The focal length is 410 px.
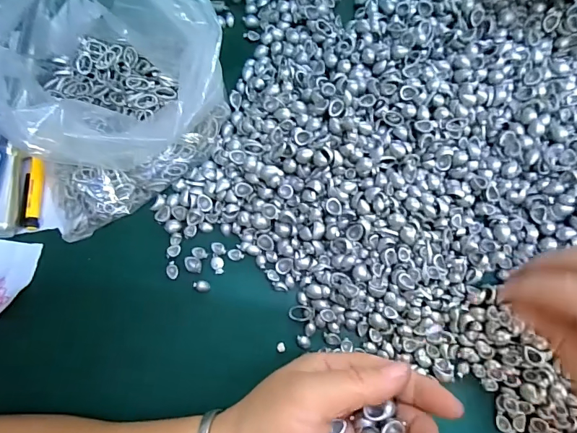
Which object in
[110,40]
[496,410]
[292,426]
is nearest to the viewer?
[292,426]

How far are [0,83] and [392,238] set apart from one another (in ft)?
0.852

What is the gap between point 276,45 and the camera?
314 mm

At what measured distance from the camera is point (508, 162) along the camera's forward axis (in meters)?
0.287

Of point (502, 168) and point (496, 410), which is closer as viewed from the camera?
point (496, 410)

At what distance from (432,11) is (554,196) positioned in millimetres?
162

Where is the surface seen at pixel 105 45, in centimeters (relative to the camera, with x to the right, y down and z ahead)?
(-12.9, -12.0, 28.1)

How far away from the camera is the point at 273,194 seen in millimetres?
278

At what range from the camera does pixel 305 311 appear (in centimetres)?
26.5

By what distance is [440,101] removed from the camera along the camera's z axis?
0.952ft

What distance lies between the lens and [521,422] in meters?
0.248

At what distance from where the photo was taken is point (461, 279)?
269 millimetres

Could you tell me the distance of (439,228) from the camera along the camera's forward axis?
0.278m

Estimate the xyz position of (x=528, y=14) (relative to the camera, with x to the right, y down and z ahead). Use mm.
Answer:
(182, -154, 318)

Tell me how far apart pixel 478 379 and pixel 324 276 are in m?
0.113

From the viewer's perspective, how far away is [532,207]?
27.6 cm

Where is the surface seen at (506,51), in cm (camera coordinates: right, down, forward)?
(15.6, -11.8, 29.9)

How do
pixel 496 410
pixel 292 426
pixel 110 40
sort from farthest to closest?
pixel 110 40
pixel 496 410
pixel 292 426

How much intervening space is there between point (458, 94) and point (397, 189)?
0.276 feet

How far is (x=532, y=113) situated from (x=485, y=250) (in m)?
0.101

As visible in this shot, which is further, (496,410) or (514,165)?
(514,165)

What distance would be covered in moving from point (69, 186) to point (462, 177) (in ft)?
0.886
